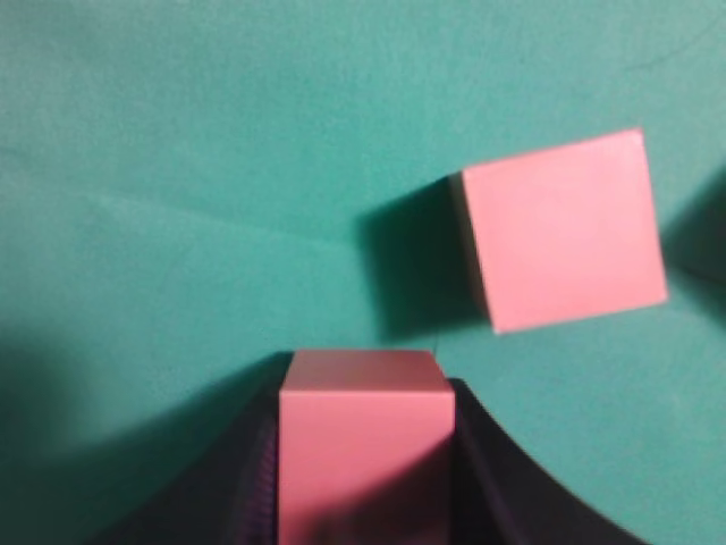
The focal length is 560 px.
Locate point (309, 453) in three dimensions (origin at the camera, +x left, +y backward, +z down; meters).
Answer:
(0.010, -0.096, 0.035)

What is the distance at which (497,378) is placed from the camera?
132 millimetres

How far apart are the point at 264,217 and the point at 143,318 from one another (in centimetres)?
3.9

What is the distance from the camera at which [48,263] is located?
0.448ft

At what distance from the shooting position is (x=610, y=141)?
95mm

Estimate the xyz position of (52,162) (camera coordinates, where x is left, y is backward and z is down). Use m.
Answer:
(0.075, -0.134, -0.021)

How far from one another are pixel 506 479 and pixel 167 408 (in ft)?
0.30

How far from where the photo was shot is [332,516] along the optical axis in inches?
3.79

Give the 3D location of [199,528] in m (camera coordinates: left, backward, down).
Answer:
(0.020, -0.067, 0.033)

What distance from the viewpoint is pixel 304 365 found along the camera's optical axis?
0.12 m

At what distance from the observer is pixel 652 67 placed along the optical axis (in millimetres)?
121

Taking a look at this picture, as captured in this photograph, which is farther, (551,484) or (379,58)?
(379,58)

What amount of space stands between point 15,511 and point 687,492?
0.17 m

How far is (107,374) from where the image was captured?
138mm

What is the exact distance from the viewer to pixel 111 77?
0.13 m

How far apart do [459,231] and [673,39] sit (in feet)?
0.20

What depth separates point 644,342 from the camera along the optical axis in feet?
0.42

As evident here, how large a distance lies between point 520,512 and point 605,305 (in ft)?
0.14

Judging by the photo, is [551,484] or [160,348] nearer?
[551,484]
